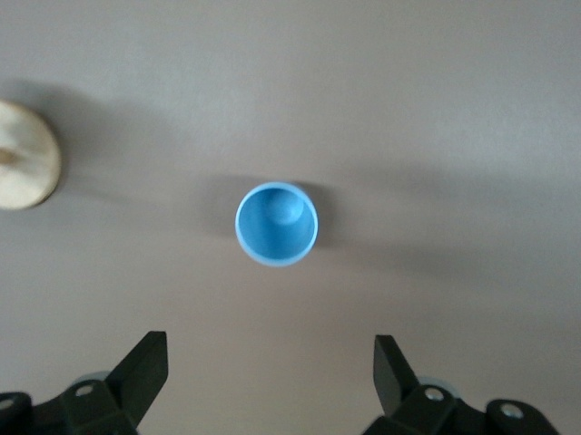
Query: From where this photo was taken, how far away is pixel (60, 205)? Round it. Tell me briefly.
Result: That's 44 centimetres.
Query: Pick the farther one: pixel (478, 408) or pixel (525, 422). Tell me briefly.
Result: Probably pixel (478, 408).
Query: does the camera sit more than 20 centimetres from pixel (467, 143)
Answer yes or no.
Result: yes
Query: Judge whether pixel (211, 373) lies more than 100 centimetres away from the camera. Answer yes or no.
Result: no
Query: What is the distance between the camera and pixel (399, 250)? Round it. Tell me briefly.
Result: It's about 44 centimetres away.
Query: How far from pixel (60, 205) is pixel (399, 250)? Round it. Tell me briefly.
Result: About 43 centimetres.
